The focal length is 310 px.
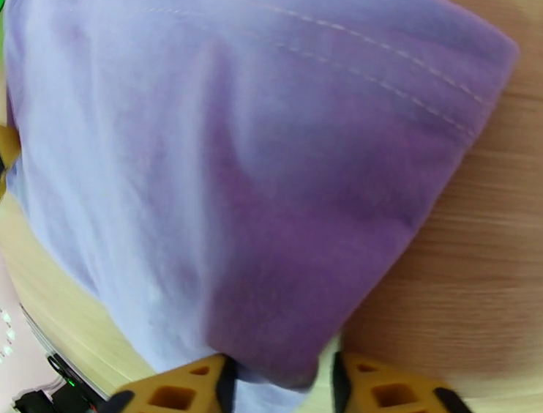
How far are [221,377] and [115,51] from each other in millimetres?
106

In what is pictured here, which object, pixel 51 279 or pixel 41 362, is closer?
pixel 51 279

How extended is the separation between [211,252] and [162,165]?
0.030 m

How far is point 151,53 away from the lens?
7.7 cm

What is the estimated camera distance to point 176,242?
0.093 meters

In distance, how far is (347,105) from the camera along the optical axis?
60 millimetres

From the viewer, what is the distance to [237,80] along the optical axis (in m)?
0.067

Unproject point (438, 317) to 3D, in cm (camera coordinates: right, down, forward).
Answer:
(4.5, 3.0, 7.0)

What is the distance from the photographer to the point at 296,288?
77 millimetres

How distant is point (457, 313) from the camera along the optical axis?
6.7cm

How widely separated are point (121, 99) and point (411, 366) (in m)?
0.126

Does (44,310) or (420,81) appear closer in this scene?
(420,81)

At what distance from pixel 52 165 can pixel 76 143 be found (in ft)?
0.107

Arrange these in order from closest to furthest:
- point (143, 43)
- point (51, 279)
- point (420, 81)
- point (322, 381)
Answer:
point (420, 81) < point (143, 43) < point (322, 381) < point (51, 279)

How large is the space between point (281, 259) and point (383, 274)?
0.086 ft

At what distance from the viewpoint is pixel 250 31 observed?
2.44 inches

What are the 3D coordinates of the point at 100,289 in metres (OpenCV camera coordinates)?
(-0.092, 0.044, 0.141)

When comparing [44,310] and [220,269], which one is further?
[44,310]

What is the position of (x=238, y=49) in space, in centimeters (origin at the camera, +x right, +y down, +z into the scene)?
(-0.8, -3.6, 6.5)

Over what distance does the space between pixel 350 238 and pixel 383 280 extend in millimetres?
17

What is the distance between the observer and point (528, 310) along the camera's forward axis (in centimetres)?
5.6

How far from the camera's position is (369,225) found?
0.067 metres

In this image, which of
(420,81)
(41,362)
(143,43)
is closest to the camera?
(420,81)
